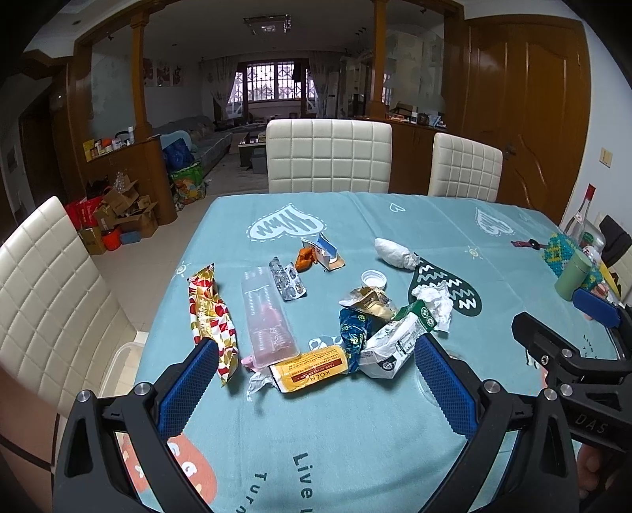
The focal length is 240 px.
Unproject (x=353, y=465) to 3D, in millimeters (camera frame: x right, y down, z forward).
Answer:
(38, 197, 180)

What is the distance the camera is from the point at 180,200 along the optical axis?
7.521 feet

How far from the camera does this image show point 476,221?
22.87 inches

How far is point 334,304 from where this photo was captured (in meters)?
0.351

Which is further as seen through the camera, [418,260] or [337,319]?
[418,260]

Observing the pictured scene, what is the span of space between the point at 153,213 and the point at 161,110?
95.82 inches

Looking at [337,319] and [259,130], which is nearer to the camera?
[337,319]

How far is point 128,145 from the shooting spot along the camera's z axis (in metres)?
1.469

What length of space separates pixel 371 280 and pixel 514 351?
27.3 cm

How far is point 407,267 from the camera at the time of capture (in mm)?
403

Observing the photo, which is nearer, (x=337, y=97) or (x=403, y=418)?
(x=403, y=418)

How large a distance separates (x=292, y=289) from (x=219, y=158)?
13.042 feet

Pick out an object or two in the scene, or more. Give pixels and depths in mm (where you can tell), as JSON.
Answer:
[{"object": "teal tablecloth", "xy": [355, 433], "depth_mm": 208}, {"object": "white cap", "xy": [372, 279], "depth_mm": 386}, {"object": "clear plastic tray", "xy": [269, 316]}, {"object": "yellow packet", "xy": [312, 367], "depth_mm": 246}, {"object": "blister pack", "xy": [286, 279], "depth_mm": 377}, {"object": "red-gold wrapper", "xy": [214, 324], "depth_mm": 303}]

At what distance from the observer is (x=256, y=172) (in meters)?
3.052

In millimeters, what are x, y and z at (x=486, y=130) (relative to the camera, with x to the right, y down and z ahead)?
(1345, -1090, 1332)

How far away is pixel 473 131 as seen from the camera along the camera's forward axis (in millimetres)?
1480

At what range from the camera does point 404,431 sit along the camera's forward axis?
0.206 m

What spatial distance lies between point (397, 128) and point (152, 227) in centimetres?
236.6
